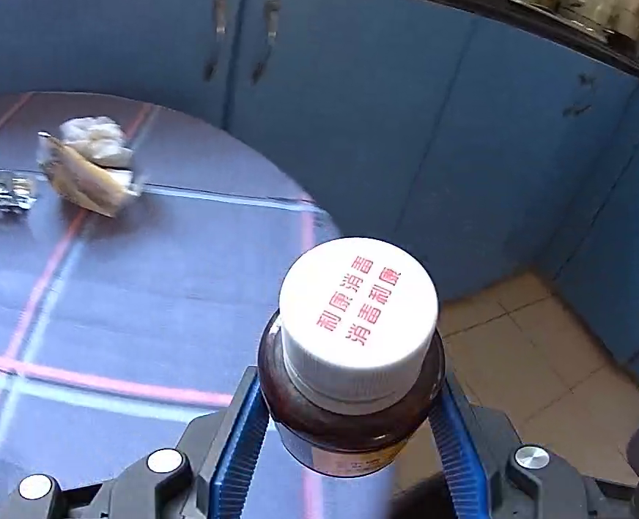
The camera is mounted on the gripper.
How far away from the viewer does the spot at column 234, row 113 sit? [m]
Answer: The depth is 0.560 m.
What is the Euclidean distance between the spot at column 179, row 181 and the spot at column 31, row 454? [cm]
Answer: Close to 22.6 cm.
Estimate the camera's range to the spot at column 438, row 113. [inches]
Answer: I'd estimate 28.2 in.
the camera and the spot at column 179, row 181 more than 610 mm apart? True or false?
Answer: false
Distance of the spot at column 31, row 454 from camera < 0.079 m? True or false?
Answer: false
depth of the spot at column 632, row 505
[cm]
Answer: It's roughly 5.7 cm from the lens.
